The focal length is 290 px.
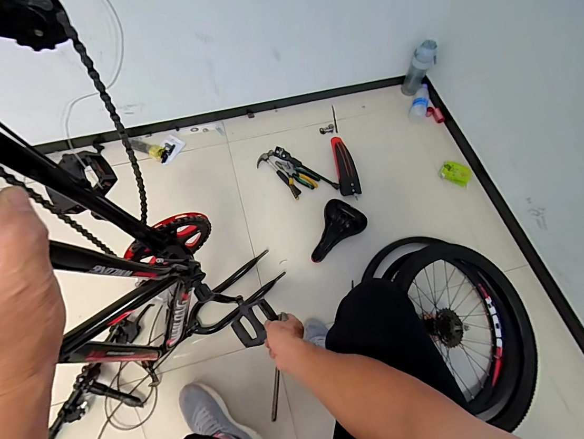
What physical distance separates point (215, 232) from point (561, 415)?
1.160 meters

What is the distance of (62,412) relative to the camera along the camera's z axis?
81.7cm

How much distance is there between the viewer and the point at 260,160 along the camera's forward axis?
1181mm

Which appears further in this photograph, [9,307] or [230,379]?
[230,379]

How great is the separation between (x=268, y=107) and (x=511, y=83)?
857 mm

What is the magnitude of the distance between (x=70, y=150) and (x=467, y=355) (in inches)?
62.26

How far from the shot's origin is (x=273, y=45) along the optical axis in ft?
3.518

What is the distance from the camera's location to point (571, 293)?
2.935 feet

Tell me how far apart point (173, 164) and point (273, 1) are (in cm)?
68.0

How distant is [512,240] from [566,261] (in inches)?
6.26

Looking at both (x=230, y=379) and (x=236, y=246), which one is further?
(x=236, y=246)

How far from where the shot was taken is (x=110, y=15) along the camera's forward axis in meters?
0.919

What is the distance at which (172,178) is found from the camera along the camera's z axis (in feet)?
3.827

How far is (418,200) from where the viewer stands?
4.216 feet

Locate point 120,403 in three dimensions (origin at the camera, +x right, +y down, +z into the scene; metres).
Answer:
(-0.493, 0.529, 0.847)

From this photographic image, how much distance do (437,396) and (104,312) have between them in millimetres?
524

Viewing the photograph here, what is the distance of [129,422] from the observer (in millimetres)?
843

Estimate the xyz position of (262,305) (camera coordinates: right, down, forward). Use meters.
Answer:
(-0.066, 0.194, 0.664)

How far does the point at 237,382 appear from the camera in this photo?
89.0 cm

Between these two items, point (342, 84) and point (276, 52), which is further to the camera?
point (342, 84)

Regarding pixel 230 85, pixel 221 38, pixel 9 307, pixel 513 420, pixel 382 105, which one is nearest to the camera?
pixel 9 307

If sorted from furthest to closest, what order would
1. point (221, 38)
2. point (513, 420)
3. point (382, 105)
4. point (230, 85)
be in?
point (382, 105) > point (230, 85) > point (221, 38) > point (513, 420)

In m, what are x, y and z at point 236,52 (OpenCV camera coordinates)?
(-0.200, -0.607, 1.072)
